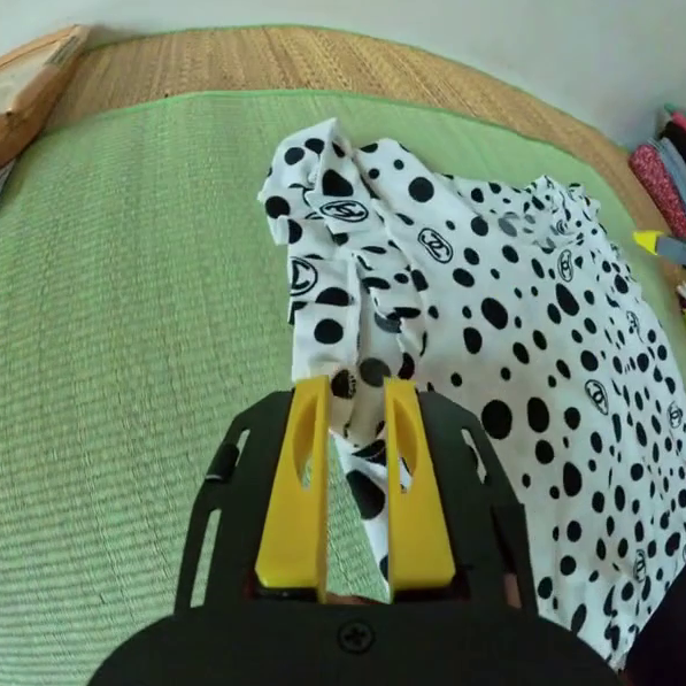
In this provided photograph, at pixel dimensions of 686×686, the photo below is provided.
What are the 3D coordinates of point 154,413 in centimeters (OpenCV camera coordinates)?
(-10.9, 3.7, 16.5)

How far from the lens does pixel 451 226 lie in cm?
27.9

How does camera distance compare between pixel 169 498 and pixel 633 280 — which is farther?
pixel 633 280

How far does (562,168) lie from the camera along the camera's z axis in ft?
1.496

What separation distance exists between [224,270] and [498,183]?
0.323 meters

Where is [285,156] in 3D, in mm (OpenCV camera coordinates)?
(-48, -156, 246)

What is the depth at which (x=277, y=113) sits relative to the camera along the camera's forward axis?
0.294 metres

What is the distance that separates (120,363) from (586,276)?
1.511 ft

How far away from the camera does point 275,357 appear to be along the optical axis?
0.643 ft

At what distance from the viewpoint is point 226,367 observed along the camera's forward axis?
18.7 centimetres

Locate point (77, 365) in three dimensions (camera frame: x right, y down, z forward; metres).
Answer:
(-0.166, 0.008, 0.162)

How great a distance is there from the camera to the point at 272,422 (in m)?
0.098

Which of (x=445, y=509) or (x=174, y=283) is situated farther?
(x=174, y=283)

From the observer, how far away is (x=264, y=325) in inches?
7.99

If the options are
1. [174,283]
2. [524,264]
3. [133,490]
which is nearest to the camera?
[133,490]

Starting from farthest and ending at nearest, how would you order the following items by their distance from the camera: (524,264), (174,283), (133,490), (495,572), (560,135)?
1. (560,135)
2. (524,264)
3. (174,283)
4. (133,490)
5. (495,572)

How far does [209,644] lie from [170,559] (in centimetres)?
13.5

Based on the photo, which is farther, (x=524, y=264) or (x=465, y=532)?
(x=524, y=264)

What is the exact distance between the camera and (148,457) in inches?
6.06

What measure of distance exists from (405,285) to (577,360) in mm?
193

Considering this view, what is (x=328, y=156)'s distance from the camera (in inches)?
9.11

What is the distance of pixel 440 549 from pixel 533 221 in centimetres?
39.9

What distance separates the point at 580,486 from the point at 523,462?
0.234 feet
